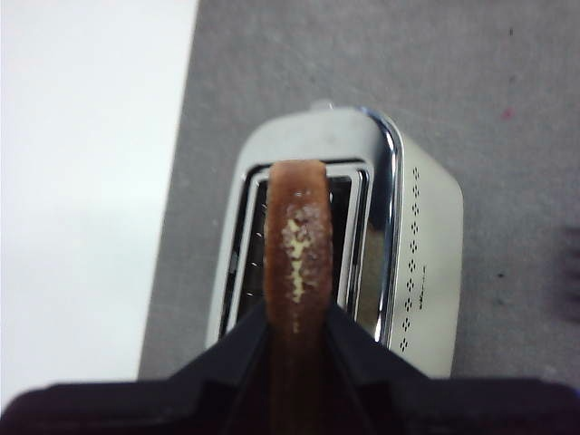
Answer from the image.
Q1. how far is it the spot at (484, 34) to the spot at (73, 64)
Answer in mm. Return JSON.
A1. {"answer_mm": 538}

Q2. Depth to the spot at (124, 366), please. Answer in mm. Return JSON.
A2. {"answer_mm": 651}

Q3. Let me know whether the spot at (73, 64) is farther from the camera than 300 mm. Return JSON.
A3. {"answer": true}

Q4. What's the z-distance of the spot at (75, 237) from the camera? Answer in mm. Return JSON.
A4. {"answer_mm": 591}

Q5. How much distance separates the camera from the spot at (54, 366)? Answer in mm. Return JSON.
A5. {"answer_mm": 564}

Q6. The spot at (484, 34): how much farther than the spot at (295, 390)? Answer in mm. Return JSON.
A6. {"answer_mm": 337}

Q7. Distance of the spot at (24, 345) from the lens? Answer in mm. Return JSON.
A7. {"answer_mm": 535}

